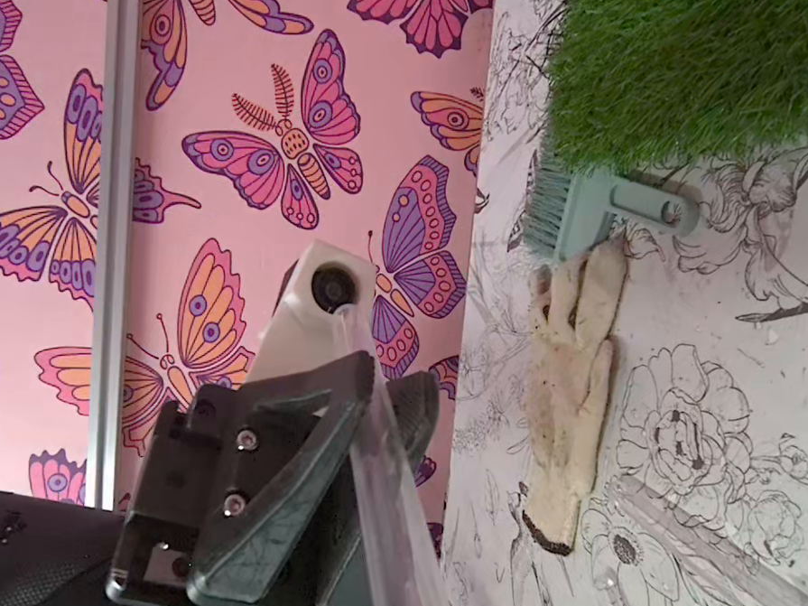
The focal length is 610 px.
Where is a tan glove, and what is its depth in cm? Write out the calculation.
Pixel: (574, 383)
Edges: (542, 545), (584, 253)
Apparent span = sqrt((584 - 542)^2 + (545 - 253)^2) = 295 px
True span ≈ 20.8 cm
Distance = focal length * true span / apparent span = 610 * 20.8 / 295 = 43.0 cm
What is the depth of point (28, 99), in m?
0.647
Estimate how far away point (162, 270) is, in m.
0.697
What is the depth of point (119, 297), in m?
0.665
